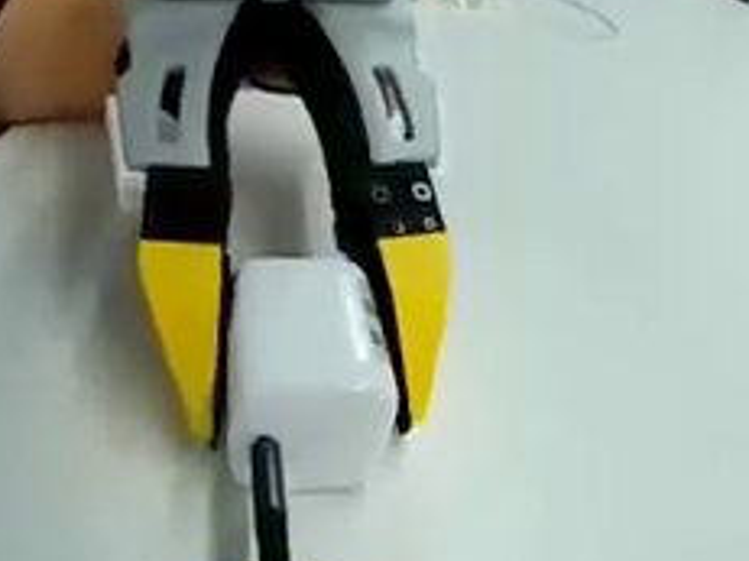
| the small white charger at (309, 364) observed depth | 0.15 m |
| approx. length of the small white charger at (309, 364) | 0.06 m |
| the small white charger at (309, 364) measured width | 0.04 m |
